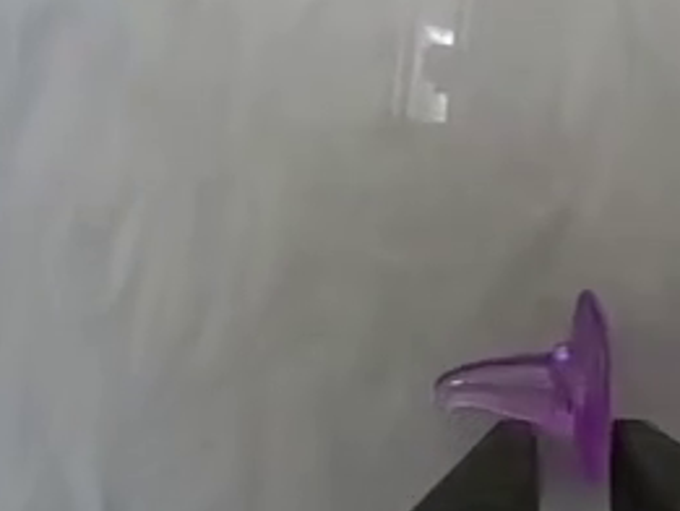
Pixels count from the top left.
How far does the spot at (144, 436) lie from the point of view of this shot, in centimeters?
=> It's about 10.9 centimeters away.
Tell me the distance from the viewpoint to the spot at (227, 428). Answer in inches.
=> 4.3 inches or so.
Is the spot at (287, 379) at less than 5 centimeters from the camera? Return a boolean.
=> false
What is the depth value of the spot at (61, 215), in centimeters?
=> The camera is 10.8 centimeters from the spot at (61, 215).
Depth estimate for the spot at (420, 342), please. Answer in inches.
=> About 4.3 inches.
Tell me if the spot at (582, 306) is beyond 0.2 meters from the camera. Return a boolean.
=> false
